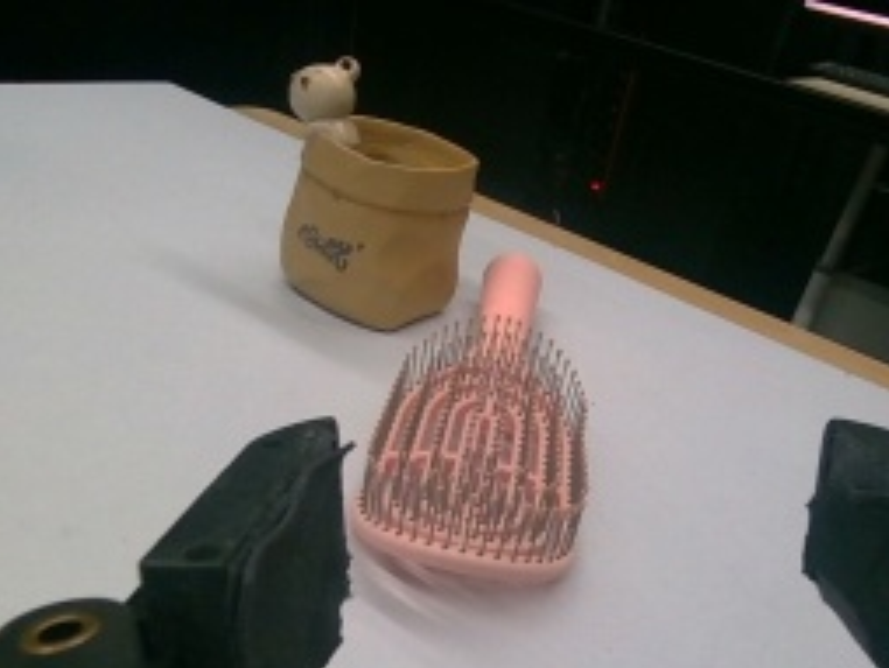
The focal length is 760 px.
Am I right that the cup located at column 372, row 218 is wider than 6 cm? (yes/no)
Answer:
yes
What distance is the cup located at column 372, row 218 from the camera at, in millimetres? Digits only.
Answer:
323
